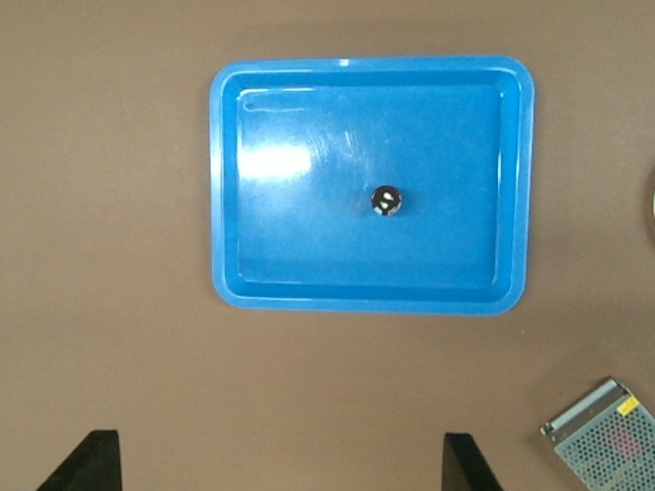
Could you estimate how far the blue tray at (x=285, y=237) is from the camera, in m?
I'd estimate 0.616 meters.
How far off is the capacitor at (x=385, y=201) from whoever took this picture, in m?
Depth: 0.553 meters.
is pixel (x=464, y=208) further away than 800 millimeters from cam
No.
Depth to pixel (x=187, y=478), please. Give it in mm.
I'd say 658 millimeters.
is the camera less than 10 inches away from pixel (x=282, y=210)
No.
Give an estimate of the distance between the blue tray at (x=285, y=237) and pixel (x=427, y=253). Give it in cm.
Around 15.9 centimeters, point to point.
